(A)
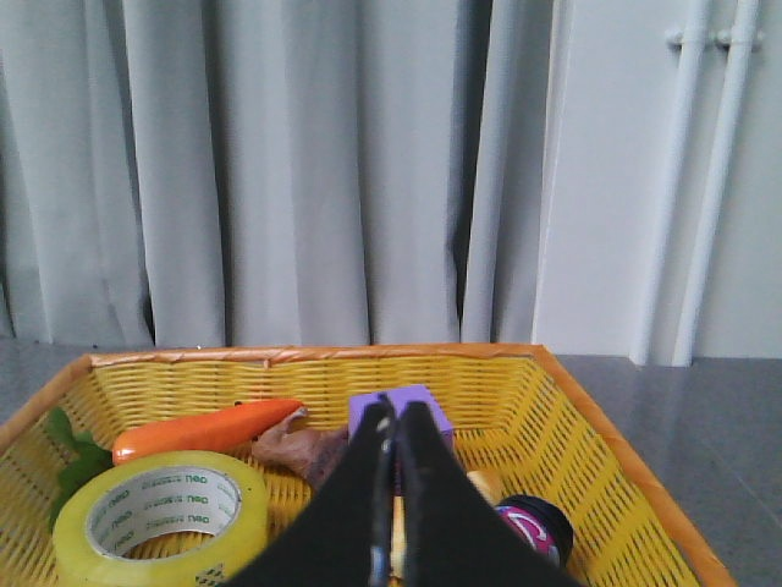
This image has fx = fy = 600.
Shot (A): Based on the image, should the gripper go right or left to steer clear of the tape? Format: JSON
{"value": "right"}

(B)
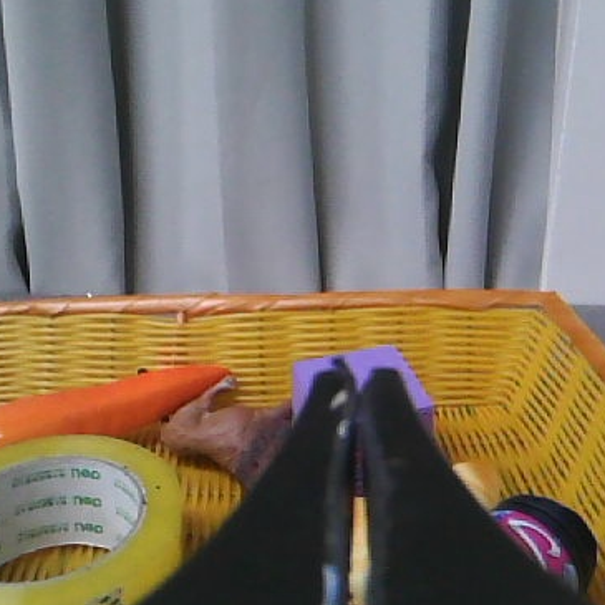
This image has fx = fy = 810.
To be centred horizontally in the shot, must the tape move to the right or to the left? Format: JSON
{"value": "right"}

